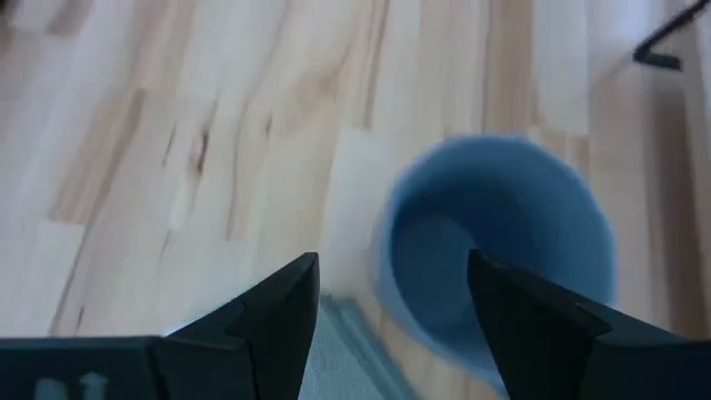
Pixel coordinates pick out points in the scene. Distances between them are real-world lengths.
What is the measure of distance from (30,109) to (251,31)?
14.5cm

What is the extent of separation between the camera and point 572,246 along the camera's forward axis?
144mm

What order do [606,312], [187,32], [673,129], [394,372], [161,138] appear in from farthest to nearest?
1. [673,129]
2. [187,32]
3. [161,138]
4. [394,372]
5. [606,312]

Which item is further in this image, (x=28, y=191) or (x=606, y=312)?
(x=28, y=191)

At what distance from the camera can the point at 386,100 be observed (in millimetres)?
248

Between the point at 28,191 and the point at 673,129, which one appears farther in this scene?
the point at 673,129

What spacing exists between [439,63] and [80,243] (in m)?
0.257

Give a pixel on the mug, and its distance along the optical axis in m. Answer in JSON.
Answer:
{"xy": [494, 245], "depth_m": 0.201}

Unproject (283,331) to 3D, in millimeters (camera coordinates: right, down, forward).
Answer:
(-15, 26, 73)

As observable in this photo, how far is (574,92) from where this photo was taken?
0.872 ft

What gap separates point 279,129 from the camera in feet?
0.768

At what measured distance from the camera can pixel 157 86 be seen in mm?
233

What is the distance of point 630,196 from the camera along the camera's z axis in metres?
0.249

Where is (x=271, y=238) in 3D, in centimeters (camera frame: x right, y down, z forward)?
(-5.3, 2.1, 21.6)

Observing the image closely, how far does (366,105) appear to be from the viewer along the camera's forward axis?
245 millimetres

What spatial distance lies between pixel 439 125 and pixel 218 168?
0.148m

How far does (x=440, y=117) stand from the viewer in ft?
0.817

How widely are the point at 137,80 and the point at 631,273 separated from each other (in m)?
0.348
